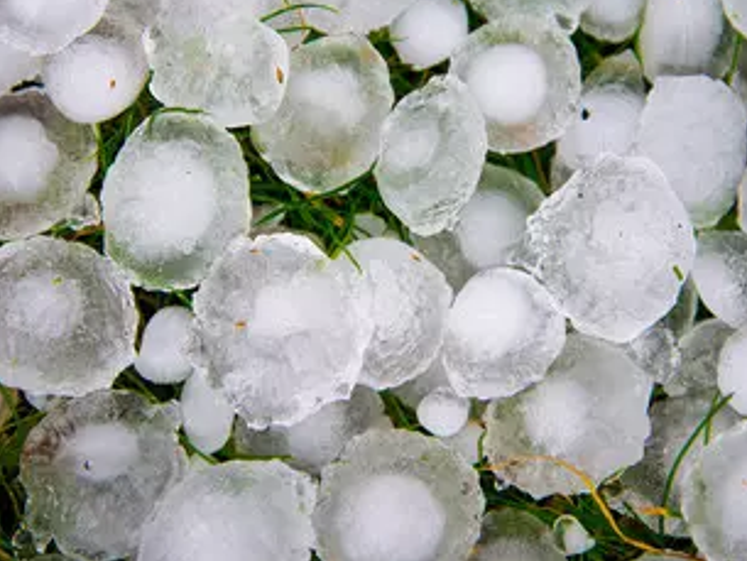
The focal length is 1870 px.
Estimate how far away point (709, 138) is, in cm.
34.2
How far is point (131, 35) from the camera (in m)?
0.339
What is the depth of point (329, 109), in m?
0.333
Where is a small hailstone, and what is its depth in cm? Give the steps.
Pixel: (432, 155)
Edges: (417, 233), (449, 77)
Size in the image = sqrt((449 - 417)**2 + (233 - 77)**2) = 159 px
Physical size ~ 2.8 cm
Depth = focal length * physical size / size in the image = 1870 * 2.8 / 159 = 32.9 cm
